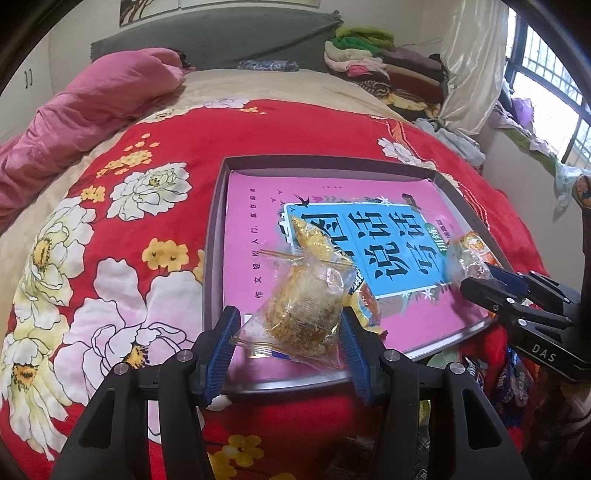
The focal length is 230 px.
<question>What distance is the point at x=324, y=375 from the camera at (inches)?</question>
<answer>Around 4.5 in.</answer>
<question>how far the point at x=427, y=193 from the point at x=434, y=233
In inches, please.</question>
<answer>About 3.2 in.</answer>
<question>Compared with the point at x=227, y=106, is the point at x=434, y=233 closer to the camera? Answer yes or no.</question>
<answer>yes</answer>
<question>In terms of depth, which comes first from the camera: the point at x=427, y=193 or the point at x=225, y=410?</question>
<answer>Looks like the point at x=225, y=410.</answer>
